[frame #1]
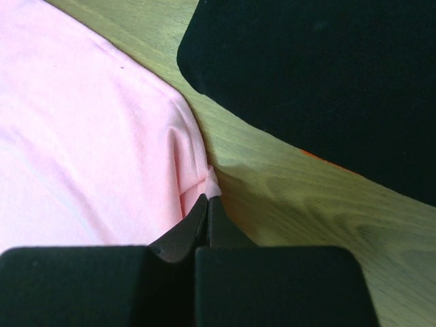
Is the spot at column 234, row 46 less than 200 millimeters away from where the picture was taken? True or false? True.
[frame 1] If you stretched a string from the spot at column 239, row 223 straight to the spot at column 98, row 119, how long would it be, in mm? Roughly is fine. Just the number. 129
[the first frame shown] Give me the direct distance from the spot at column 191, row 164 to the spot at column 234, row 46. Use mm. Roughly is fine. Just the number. 81
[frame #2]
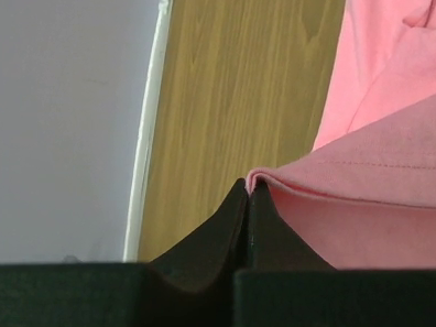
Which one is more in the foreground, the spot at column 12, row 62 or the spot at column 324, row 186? spot at column 324, row 186
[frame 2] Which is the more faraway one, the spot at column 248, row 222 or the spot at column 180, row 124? spot at column 180, row 124
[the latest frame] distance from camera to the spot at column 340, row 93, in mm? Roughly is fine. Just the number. 320
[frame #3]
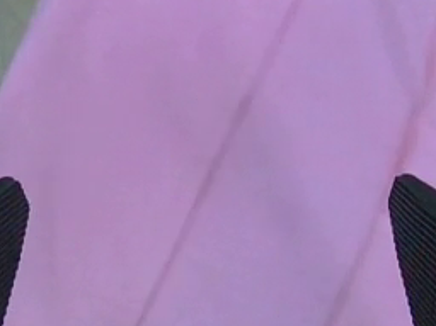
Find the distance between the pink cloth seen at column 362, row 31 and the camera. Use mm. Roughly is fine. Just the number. 305
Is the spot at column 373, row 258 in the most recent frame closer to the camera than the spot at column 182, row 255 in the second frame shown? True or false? False.
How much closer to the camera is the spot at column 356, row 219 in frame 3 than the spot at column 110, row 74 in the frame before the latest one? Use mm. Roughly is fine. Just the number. 254
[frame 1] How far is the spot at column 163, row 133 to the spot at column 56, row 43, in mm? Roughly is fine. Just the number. 119
